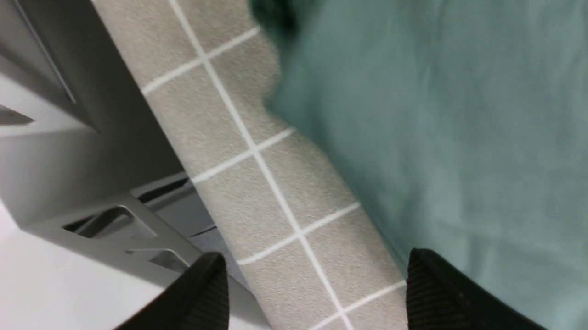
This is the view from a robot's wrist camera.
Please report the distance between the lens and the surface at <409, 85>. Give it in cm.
~19.6 centimetres
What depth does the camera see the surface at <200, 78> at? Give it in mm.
~197 millimetres
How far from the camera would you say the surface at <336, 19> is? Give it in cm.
~18.8 centimetres
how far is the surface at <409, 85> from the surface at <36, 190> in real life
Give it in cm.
~29.3 centimetres
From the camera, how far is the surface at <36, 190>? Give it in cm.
~32.6 centimetres
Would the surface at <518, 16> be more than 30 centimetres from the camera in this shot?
no
